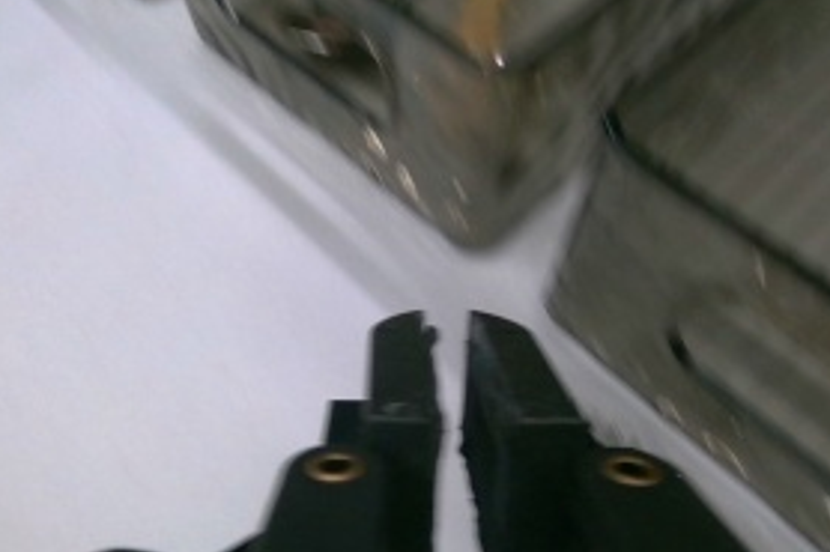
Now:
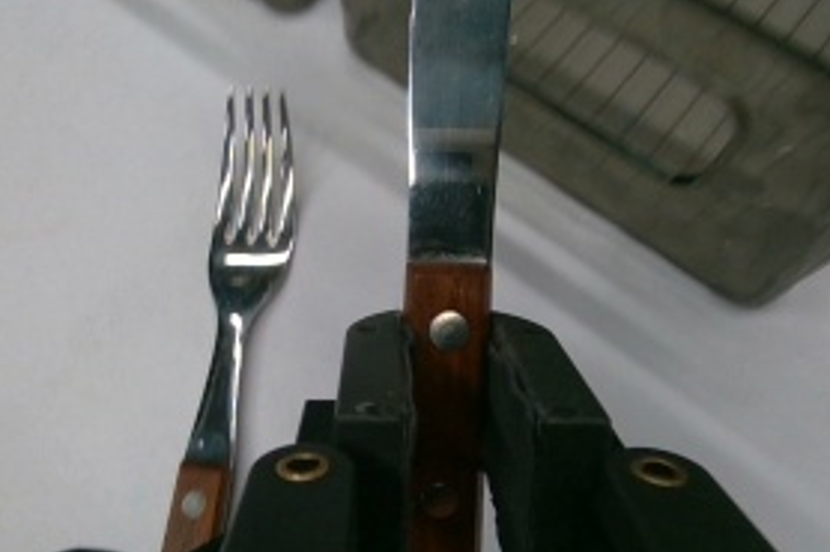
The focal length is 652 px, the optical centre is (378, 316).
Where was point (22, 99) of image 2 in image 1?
[178, 322]
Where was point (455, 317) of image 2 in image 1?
moved
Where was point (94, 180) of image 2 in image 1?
[250, 435]
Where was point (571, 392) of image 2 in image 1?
on the gripper
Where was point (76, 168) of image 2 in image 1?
[231, 417]
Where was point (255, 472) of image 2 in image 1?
on the gripper
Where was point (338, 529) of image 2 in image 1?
on the gripper
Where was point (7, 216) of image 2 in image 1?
[152, 466]
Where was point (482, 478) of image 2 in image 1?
on the gripper
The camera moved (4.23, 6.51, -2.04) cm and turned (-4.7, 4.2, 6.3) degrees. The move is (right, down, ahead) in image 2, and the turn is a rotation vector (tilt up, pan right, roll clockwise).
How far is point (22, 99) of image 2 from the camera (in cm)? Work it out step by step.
Same point in image 1: (178, 322)
Lens distortion: small
Corrected for the turn = (178, 322) rotated by (4.7, -4.2, -6.3) degrees = (123, 293)
Disparity in y = 293 - 99 = 194 px
Pixels from centre = 293 - 316 = -23 px
Depth = (focal length * move down - pixels from centre * move ahead) / disparity = (652 * 6.51 - (-23) * (-2.04)) / 194 = (4244.52 - 46.92) / 194 = 4197.6 / 194 = 21.6 cm
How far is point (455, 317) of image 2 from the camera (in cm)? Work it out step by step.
Same point in image 1: it moved, so can't triangulate
Estimated depth ~ 9.1 cm
